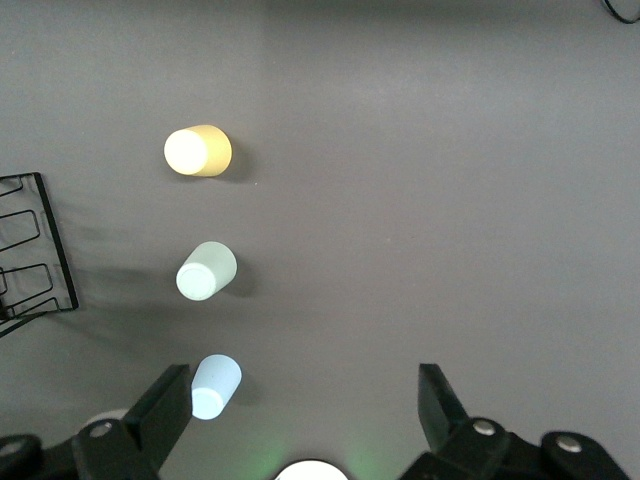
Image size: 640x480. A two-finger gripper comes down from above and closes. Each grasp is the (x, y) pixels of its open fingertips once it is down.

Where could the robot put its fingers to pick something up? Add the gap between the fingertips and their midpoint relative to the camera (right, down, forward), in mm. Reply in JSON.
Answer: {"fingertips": [[191, 381], [235, 399]], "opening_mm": 75, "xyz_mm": [-172, 236, 610]}

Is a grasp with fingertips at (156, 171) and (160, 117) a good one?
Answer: No

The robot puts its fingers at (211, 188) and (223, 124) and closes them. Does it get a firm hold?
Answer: No

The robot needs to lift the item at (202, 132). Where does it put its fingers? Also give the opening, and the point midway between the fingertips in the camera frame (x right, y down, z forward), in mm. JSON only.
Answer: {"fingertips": [[194, 120], [202, 182]], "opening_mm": 82, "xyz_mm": [-169, -122, 525]}

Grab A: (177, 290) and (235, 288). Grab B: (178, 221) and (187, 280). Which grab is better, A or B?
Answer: A

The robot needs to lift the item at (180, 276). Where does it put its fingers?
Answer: [[183, 254], [227, 292]]

